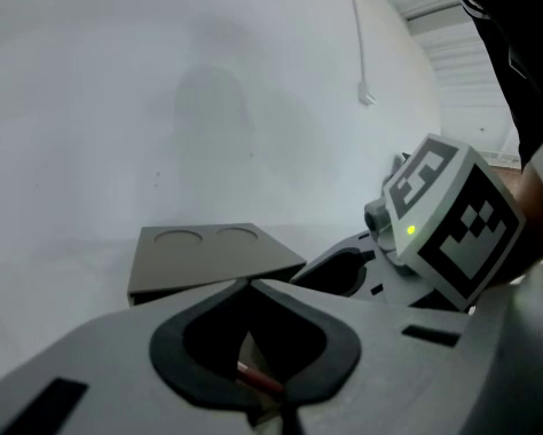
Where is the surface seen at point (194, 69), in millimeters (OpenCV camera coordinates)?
(-184, -367, 309)

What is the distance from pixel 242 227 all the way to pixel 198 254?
155 millimetres

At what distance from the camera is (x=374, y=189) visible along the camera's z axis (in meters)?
0.846

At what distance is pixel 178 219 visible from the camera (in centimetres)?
40.2

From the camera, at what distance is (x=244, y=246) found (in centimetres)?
29.1

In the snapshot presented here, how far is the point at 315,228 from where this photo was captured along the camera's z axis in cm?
63.9

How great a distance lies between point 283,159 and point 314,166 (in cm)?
13.5

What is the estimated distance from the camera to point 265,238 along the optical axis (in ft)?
1.114

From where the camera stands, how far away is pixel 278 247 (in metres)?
0.309

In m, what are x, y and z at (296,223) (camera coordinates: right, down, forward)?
(0.086, 0.022, 0.607)

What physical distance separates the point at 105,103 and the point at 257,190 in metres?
0.454

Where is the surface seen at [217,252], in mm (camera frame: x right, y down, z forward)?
(-82, 55, 255)

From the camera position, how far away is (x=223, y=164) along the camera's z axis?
0.424 meters

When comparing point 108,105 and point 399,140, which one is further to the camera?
point 399,140

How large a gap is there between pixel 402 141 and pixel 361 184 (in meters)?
0.580

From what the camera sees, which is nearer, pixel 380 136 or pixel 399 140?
pixel 380 136

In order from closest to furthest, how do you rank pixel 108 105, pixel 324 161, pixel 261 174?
1. pixel 108 105
2. pixel 261 174
3. pixel 324 161

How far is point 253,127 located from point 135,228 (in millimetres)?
412

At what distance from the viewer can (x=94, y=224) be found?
0.294m

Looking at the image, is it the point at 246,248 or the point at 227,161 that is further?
the point at 227,161

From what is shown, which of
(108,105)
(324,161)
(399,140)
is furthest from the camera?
(399,140)

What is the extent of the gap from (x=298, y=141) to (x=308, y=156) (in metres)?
0.065

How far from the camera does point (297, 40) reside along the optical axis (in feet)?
1.366
